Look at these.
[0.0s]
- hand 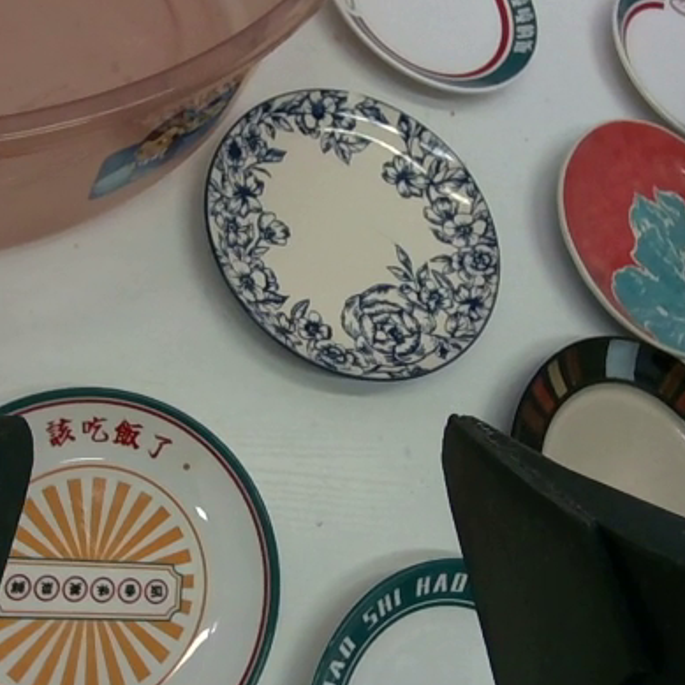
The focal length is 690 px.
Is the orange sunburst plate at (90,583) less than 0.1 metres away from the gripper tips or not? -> No
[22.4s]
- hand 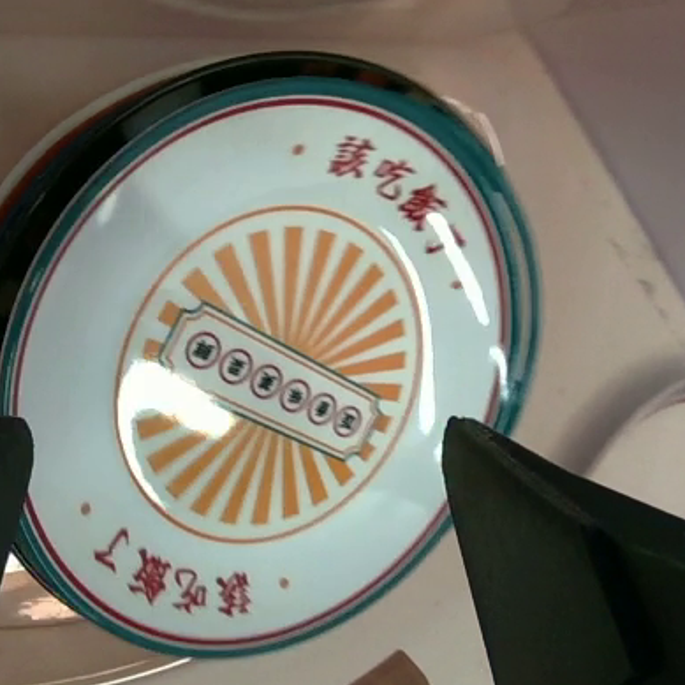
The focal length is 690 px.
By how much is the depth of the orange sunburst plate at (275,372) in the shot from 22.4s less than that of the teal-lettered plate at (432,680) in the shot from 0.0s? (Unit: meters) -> 0.158 metres
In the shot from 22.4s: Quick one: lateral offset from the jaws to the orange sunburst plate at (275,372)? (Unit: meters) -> Right by 0.011 metres
